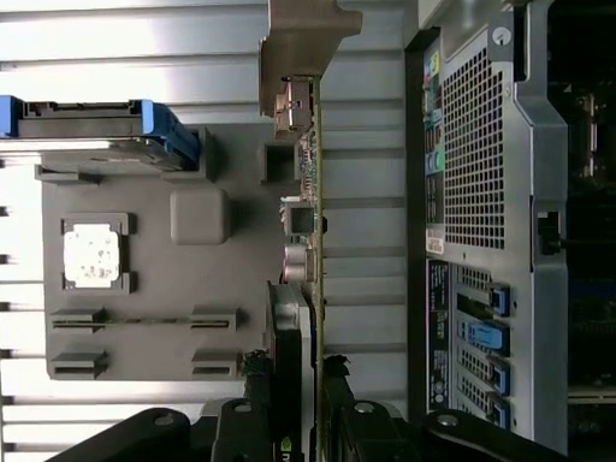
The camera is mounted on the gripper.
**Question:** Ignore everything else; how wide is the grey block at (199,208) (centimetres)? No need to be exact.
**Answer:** ~3 cm

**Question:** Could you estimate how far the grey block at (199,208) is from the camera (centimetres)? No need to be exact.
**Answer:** ~24 cm

